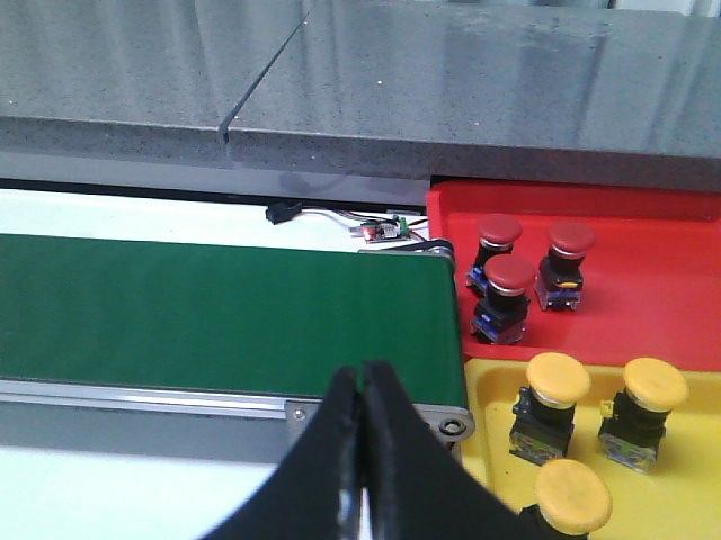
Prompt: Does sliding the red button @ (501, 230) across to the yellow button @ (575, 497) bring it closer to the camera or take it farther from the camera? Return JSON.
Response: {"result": "closer"}

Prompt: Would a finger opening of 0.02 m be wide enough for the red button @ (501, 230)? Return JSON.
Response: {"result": false}

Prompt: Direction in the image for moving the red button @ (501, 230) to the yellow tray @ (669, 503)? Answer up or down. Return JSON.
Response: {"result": "down"}

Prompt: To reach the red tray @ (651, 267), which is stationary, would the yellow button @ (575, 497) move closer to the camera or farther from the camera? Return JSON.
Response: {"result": "farther"}

